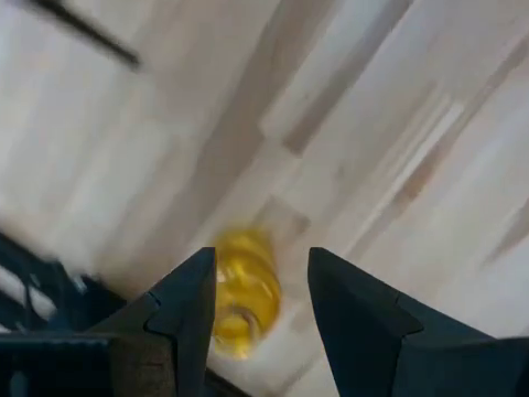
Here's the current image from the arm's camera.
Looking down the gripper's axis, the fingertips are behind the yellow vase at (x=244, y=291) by 130 millimetres.
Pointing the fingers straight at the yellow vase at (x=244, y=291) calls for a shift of 4 millimetres left and 98 millimetres down.
